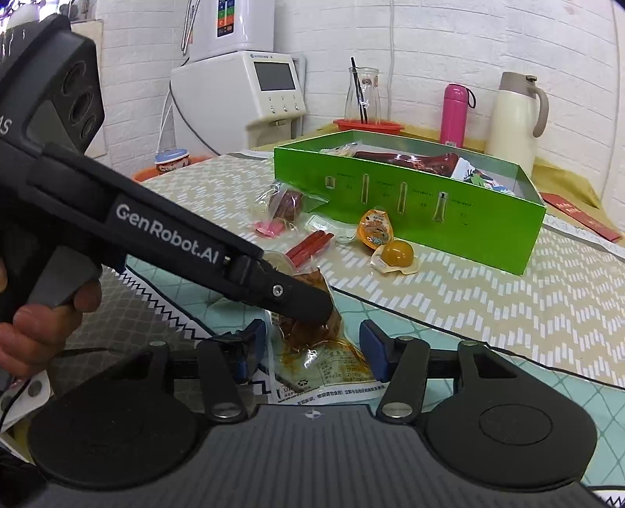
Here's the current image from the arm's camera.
Estimate depth: the box at 488,238. (Unit: cm) Number only. 22.5
Camera distance of the orange packet at 375,229? (Unit: cm) Number only. 25.5
Depth to the amber ball at 395,253, please. (Unit: cm) Number only. 22.8
what depth is the spot at pixel 520,302 at
(Unit: cm) Number only. 19.1
distance camera the spot at pixel 444,397
(Unit: cm) Number only. 11.7
